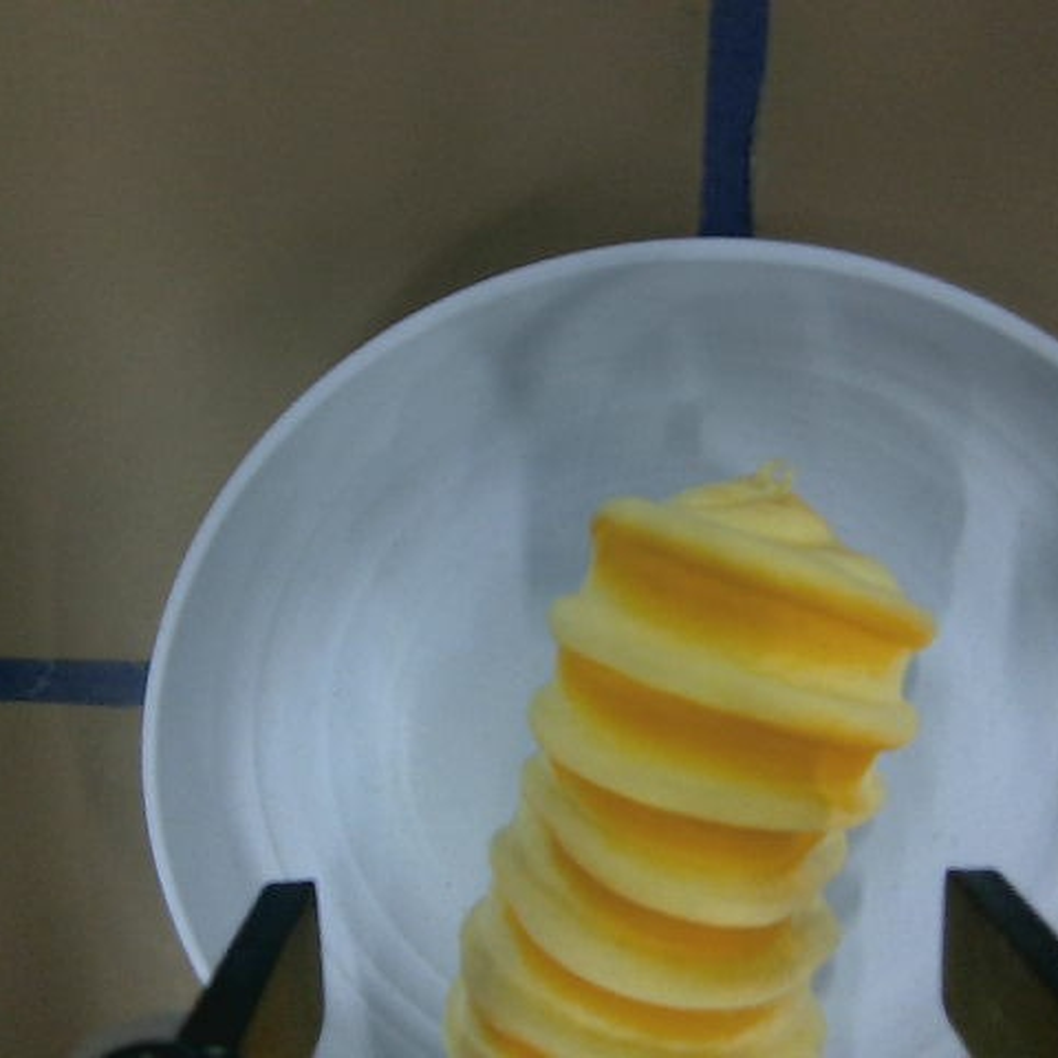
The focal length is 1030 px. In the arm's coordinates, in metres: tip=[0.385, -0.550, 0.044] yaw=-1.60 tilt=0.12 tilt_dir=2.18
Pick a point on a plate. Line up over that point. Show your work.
Plate: pixel (351, 660)
Going straight down, the gripper lands at: (624, 891)
Error right in the picture: about -0.055 m
Error up in the picture: about 0.023 m
Picture right, in the arm's axes = (cos(yaw), sin(yaw)) = (cos(-1.60), sin(-1.60)) = (-0.029, -1.000)
Picture up, in the arm's axes = (-sin(yaw), cos(yaw)) = (1.000, -0.029)
Move = error right * picture right + error up * picture up = -0.055 * (-0.029, -1.000) + 0.023 * (1.000, -0.029) = (0.025, 0.054) m
New position = tip + move = (0.385, -0.550) + (0.025, 0.054) = (0.410, -0.496) m
Distance to move = sqrt(0.025^2 + 0.054^2) = 0.060 m
Lined up already (within 0.02 m)? 0.060 >= 0.02, so no
